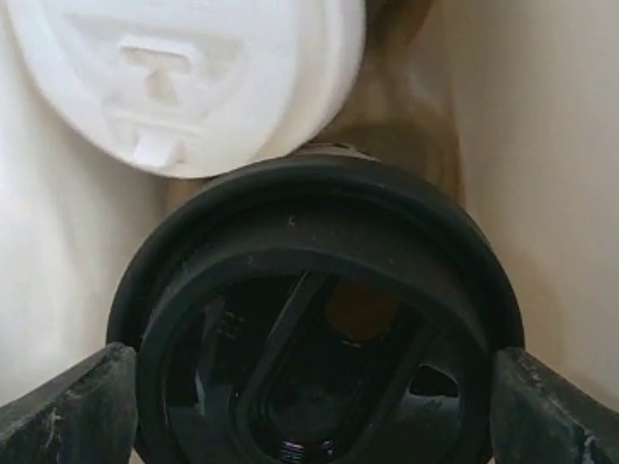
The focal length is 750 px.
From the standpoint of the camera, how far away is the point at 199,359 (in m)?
0.147

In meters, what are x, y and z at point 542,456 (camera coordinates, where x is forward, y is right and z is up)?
(0.106, 0.034, -0.033)

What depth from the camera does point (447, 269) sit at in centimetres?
14.4

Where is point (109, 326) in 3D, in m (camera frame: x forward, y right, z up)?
(0.153, -0.040, -0.019)

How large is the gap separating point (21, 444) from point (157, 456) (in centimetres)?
5.7

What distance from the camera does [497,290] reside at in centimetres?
14.6

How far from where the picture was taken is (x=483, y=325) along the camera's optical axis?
5.66 inches

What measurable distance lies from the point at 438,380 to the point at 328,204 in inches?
1.58

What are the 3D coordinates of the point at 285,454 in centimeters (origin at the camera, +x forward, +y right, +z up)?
(15.0, -0.5, -4.5)

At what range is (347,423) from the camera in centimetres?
14.8

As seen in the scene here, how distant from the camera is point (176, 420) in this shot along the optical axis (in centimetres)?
14.9

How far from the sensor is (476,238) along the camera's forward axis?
5.72 inches

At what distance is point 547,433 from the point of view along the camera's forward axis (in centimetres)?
10.4

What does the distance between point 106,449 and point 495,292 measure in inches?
3.08

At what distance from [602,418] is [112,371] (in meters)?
0.082

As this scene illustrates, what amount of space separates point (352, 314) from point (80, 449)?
0.056 meters

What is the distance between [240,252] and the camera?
136mm
